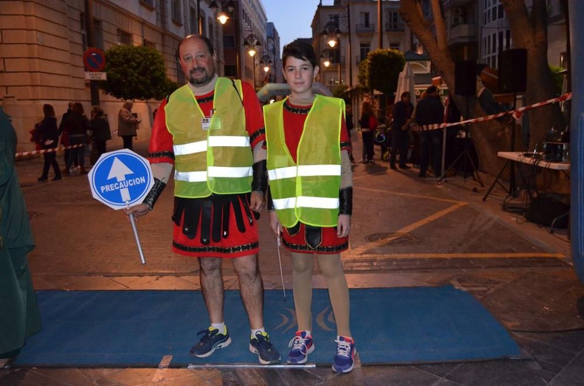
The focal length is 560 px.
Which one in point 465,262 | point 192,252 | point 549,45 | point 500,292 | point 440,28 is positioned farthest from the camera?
point 549,45

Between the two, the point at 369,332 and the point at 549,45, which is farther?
the point at 549,45

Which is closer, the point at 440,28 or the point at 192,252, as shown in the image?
the point at 192,252

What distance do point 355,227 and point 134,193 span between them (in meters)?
4.54

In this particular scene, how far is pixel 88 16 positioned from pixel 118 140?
9.29 metres

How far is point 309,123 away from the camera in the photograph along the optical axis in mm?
3273

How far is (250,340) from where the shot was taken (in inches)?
146

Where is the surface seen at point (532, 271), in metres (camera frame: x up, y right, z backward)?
(-0.74, 2.26, -5.30)

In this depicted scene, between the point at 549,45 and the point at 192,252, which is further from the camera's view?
the point at 549,45

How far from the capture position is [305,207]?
331cm

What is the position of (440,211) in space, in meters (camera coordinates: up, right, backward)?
(-0.28, 2.24, -8.48)

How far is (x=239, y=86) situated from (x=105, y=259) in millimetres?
3438

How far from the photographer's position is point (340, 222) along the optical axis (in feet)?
10.9

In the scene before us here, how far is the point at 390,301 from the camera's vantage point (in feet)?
15.0

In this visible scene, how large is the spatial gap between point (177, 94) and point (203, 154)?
43 cm

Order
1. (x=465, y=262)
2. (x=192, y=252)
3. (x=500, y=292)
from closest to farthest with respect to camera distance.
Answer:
(x=192, y=252) < (x=500, y=292) < (x=465, y=262)

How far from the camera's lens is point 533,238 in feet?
21.6

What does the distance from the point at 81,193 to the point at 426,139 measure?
7241 millimetres

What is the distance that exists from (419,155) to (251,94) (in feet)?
37.6

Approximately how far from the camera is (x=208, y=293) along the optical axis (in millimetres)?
3691

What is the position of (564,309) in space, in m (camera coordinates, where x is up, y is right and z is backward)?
(-0.90, 2.10, -4.34)

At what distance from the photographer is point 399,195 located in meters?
10.1

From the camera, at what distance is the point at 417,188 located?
10867 millimetres
